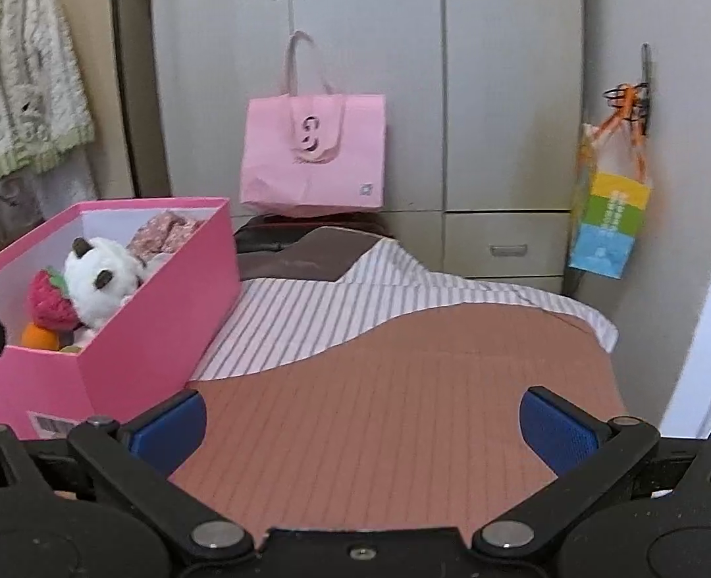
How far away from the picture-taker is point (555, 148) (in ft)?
3.683

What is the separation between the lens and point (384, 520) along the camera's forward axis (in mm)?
277

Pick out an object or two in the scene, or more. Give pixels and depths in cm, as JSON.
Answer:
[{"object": "box", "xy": [145, 318], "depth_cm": 32.8}, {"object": "colourful bag", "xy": [609, 219], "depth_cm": 75.6}, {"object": "panda", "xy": [102, 278], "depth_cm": 36.6}]

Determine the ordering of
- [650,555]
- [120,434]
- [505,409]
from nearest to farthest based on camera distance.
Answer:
[650,555] < [120,434] < [505,409]

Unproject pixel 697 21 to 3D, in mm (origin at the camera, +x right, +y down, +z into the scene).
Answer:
(515, -402, 522)

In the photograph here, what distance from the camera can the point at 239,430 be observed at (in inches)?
13.83

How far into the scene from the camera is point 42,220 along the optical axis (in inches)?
55.27

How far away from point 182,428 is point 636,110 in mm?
902

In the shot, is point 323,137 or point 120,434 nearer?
point 120,434

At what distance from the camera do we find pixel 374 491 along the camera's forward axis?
0.978 ft

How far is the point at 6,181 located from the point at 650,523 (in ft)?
5.519

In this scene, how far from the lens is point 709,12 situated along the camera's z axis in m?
0.484

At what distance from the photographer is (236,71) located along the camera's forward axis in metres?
1.068

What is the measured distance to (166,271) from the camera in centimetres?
35.8

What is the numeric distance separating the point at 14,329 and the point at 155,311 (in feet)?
0.686

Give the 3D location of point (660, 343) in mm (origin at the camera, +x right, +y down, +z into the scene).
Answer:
(513, 93, 709)

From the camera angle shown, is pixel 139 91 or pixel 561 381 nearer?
pixel 561 381

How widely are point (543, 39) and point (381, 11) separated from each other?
0.390 metres
